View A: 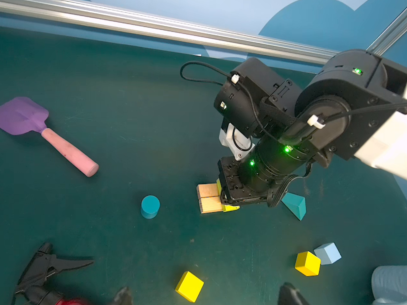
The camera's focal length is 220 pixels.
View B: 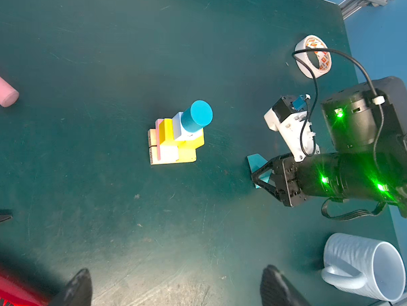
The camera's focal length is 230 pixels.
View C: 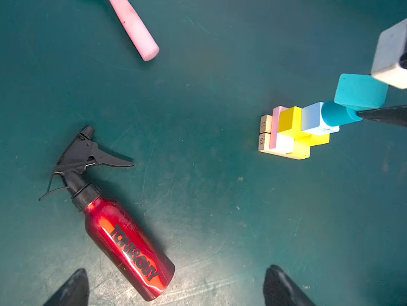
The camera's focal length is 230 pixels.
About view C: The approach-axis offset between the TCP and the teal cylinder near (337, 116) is 18 cm.
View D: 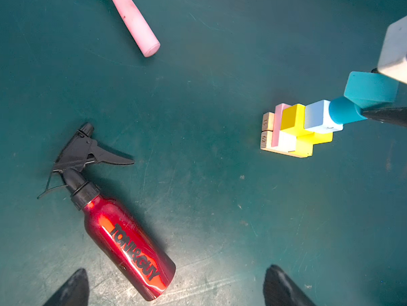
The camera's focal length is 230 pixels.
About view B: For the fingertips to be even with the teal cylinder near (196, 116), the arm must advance 19 cm.
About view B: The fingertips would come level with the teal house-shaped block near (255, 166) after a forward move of 30 cm.
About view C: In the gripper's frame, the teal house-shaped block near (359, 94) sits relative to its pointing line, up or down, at 4 cm up.
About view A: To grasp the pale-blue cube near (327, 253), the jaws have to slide right.
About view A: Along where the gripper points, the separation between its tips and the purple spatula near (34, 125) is 30 cm.
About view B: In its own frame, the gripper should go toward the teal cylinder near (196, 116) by 3 cm right and 0 cm up.
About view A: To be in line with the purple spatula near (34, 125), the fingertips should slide 28 cm left.
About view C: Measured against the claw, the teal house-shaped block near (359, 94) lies right.
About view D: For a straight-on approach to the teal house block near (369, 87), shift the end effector 19 cm right and 4 cm up.
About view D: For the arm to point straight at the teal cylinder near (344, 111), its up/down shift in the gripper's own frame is 1 cm up.
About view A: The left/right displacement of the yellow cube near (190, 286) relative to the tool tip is 2 cm left.
